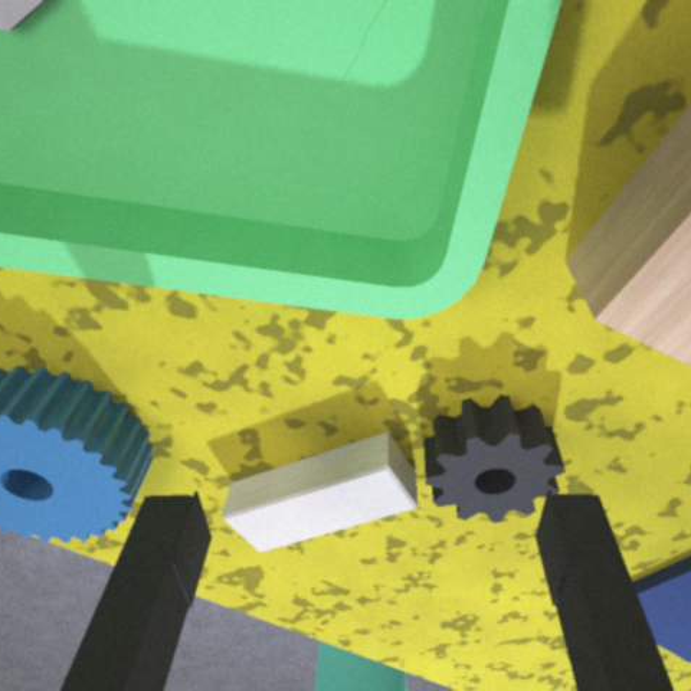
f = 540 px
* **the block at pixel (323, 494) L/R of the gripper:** left
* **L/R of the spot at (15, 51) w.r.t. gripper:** left
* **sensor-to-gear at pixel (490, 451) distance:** 156 mm
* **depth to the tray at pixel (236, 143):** 116 mm
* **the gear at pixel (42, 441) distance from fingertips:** 96 mm
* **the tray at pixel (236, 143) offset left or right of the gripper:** left: 29 mm
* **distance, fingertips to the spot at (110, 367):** 92 mm
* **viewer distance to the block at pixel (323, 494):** 169 mm
